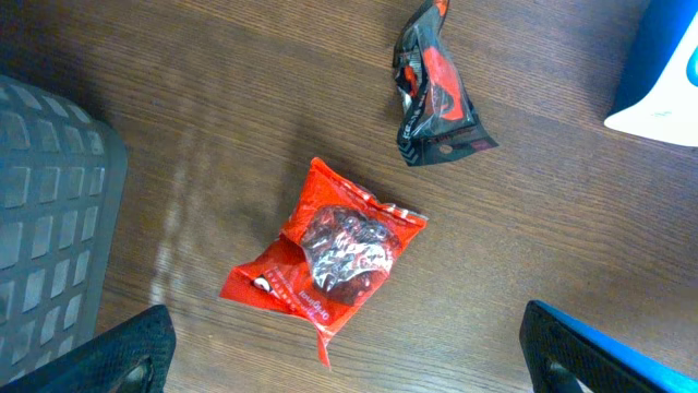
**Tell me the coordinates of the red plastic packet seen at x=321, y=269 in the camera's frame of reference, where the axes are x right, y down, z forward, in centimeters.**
(-2.3, 5.7, 28.4)

